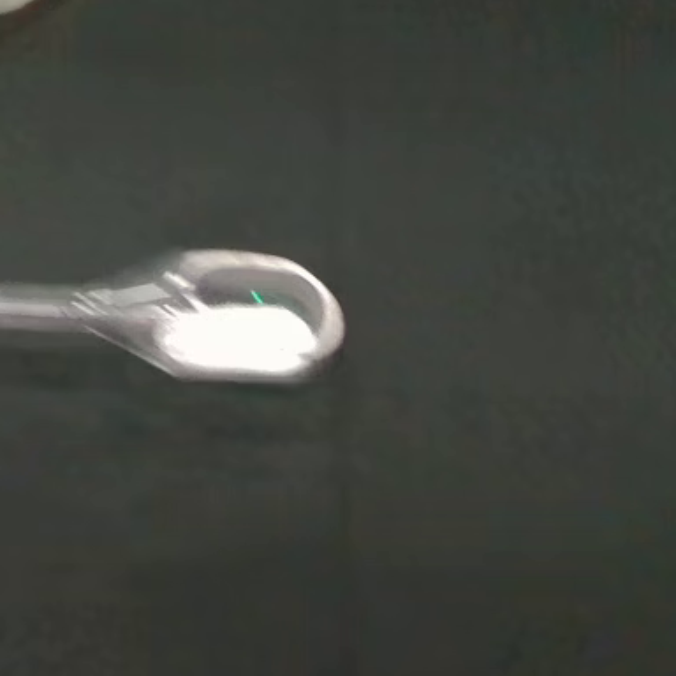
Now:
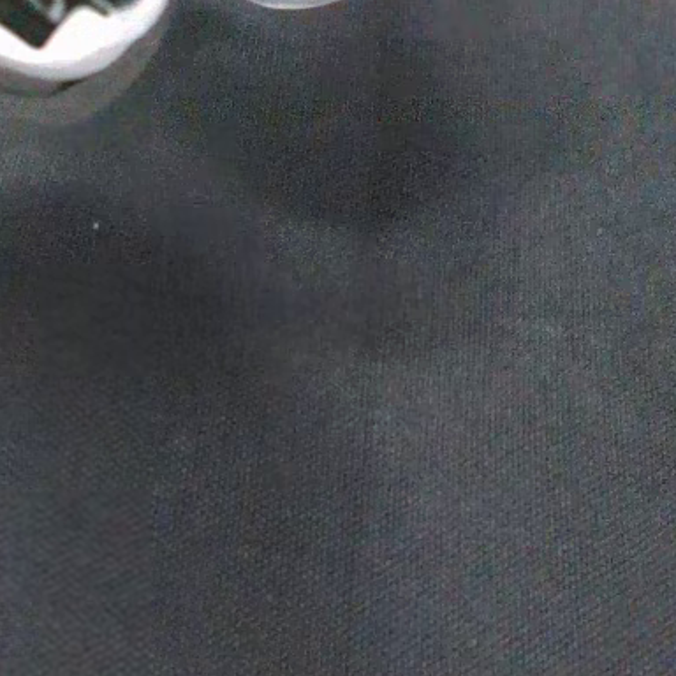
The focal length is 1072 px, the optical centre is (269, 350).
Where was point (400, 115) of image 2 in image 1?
[356, 420]
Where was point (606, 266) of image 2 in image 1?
[466, 485]
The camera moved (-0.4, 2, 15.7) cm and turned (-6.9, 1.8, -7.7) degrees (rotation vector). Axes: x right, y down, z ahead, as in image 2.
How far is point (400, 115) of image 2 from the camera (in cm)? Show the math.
In image 1: (356, 420)
Lens distortion: small
With the camera's turn undone = (356, 420) rotated by (6.9, -1.8, 7.7) degrees = (321, 300)
Parallax in y = 300 − 115 = 185 px
Pixels from centre = 300 − 350 = -50 px
Depth = (focal length × move down − pixels from centre × move ahead) / parallax = (1072 × 2 − (-50) × 15.7) / 185 = (2144 − (-785)) / 185 = 2929 / 185 = 15.8 cm
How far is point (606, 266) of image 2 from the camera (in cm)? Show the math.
In image 1: (466, 485)
Lens distortion: small
With the camera's turn undone = (466, 485) rotated by (6.9, -1.8, 7.7) degrees = (419, 378)
Parallax in x = 419 − 606 = -187 px
Pixels from centre = 419 − 269 = 150 px
Depth = (focal length × move right − pixels from centre × move ahead) / parallax = (1072 × (-0.4) − 150 × 15.7) / (-187) = (-428.8 − 2355) / (-187) = -2783.8 / (-187) = 14.9 cm
